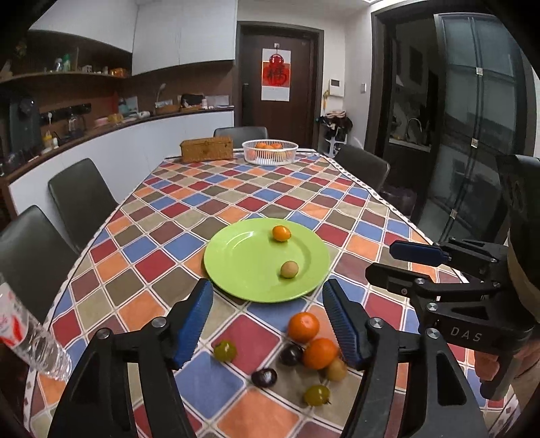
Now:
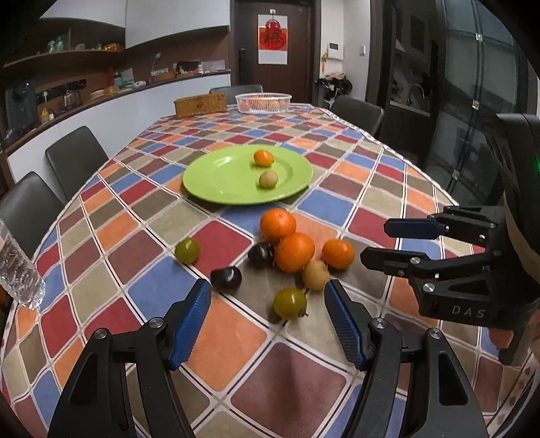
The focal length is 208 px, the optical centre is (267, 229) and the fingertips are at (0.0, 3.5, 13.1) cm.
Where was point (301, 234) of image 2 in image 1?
[325, 339]
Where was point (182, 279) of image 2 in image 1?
[222, 375]
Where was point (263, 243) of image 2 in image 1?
[292, 346]
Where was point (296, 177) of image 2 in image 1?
[315, 267]
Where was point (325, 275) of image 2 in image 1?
[344, 372]
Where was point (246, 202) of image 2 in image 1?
[271, 301]
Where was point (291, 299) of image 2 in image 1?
[318, 392]
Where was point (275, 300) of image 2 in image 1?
[306, 393]
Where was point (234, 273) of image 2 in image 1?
[271, 374]
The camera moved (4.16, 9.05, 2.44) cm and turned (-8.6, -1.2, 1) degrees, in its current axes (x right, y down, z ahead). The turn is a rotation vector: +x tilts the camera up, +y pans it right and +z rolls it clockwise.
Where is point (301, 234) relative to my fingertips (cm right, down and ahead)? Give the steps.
In image 1: (325, 339)
Lens distortion: too large to triangulate
Estimated depth: about 19.6 cm
Right of the camera = (x - centre x) * depth / focal length = (301 - 267) * 19.6 / 208 = 3.2 cm
Down from the camera = (y - centre y) * depth / focal length = (234 - 229) * 19.6 / 208 = 0.5 cm
Offset = (right, down, depth) - fingertips = (3.2, 0.5, 19.6) - (0.0, 3.5, 13.1) = (3.2, -3.0, 6.5) cm
Between the fingers? no
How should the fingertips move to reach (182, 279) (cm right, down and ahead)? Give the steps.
In image 1: (222, 375)
Lens distortion: too large to triangulate
Estimated depth: about 19.7 cm
Right of the camera: about -8.8 cm
Down from the camera: about 5.2 cm
Offset = (right, down, depth) - fingertips = (-8.8, 5.2, 19.7) - (0.0, 3.5, 13.1) = (-8.8, 1.7, 6.6) cm
Between the fingers? no
